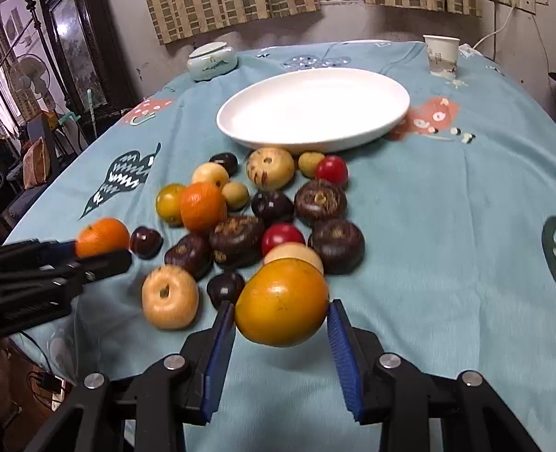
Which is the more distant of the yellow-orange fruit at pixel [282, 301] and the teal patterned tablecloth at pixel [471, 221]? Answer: The teal patterned tablecloth
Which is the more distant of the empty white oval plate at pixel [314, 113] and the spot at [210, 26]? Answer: The spot at [210, 26]
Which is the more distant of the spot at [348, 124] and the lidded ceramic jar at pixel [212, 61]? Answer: The lidded ceramic jar at pixel [212, 61]
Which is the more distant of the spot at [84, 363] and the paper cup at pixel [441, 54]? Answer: The paper cup at pixel [441, 54]
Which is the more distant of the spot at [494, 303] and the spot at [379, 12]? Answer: The spot at [379, 12]
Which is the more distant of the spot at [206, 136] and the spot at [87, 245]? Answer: The spot at [206, 136]
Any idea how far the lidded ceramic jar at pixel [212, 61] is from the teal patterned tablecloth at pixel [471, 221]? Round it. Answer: 68 cm
